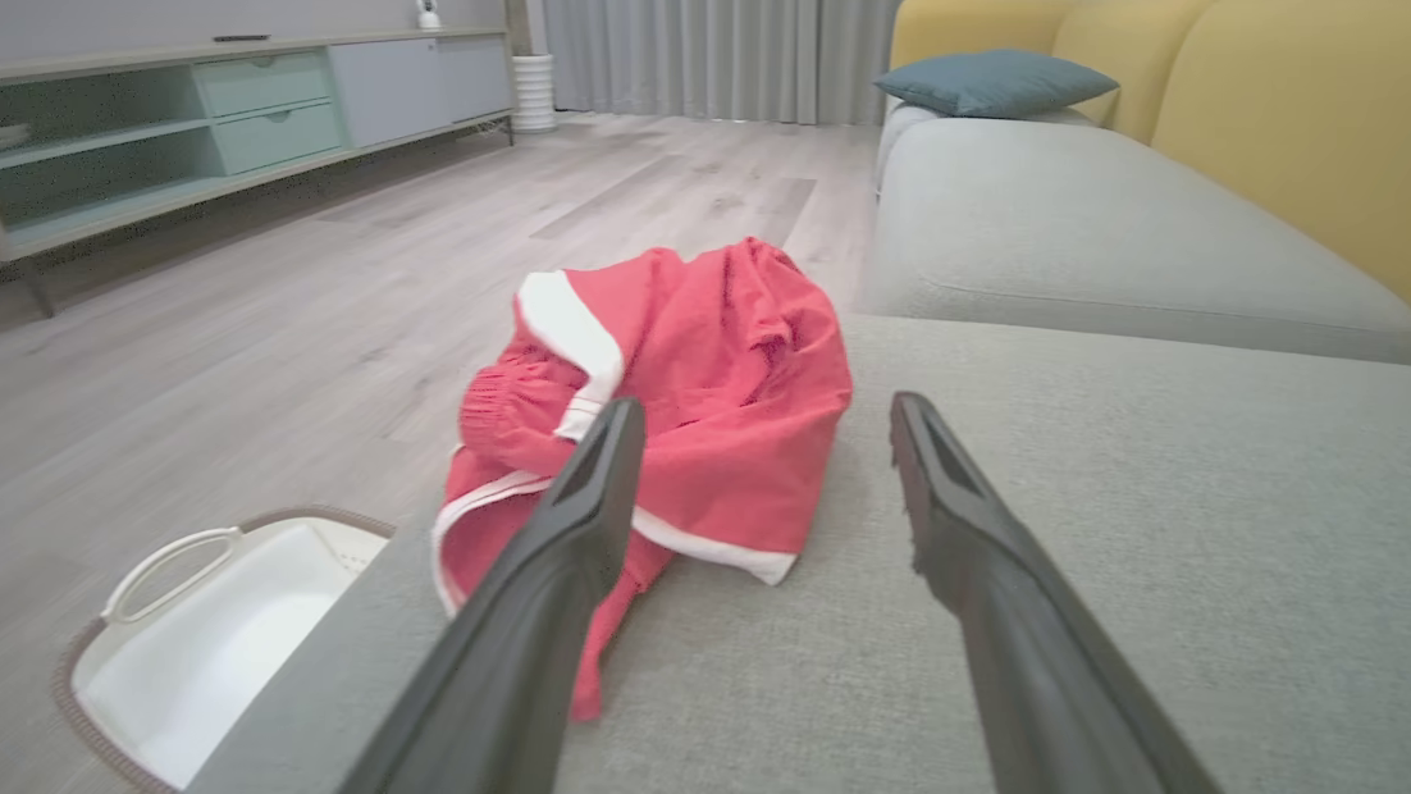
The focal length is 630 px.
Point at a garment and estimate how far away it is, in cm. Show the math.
Position in the image: (699, 410)
Opposite edges: (459, 413), (809, 525)
Span in pixels = sqrt((809 - 459)**2 + (525 - 413)**2) = 367 px
Physical span ~ 15.0 cm
Distance = focal length * physical span / span in pixels = 630 * 15.0 / 367 = 25.7 cm
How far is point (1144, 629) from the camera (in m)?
0.239
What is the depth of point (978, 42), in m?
2.590
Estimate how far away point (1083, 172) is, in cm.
99.8
